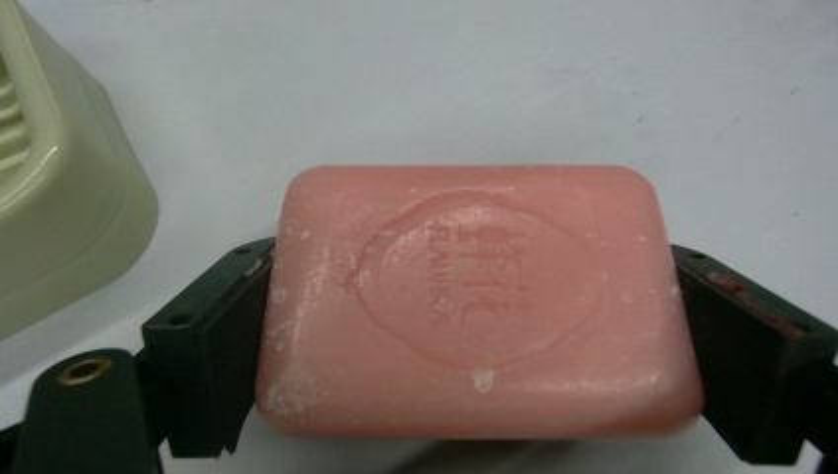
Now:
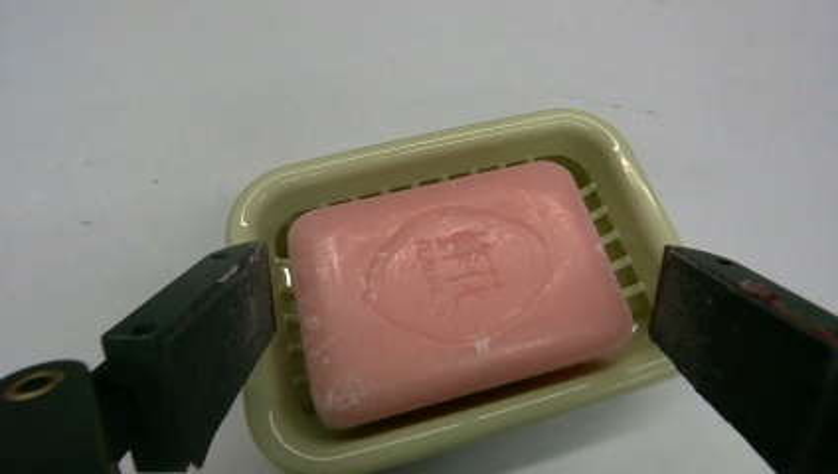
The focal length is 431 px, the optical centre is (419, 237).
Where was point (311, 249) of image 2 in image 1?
moved
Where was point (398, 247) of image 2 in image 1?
moved
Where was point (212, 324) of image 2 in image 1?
on the gripper
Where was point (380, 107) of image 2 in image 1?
out of view
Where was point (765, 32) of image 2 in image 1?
out of view
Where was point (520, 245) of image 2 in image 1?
moved
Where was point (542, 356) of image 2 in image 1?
moved
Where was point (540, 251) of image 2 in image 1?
moved
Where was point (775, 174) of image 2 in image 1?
[318, 22]
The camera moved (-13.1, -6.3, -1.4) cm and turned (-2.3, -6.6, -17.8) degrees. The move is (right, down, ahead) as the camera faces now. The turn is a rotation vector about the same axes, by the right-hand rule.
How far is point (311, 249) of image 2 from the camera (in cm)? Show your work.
Match in image 1: it moved, so can't triangulate
Depth by eye ≈ 10.2 cm
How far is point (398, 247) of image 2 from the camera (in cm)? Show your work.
Match in image 1: it moved, so can't triangulate
Depth by eye ≈ 10.2 cm
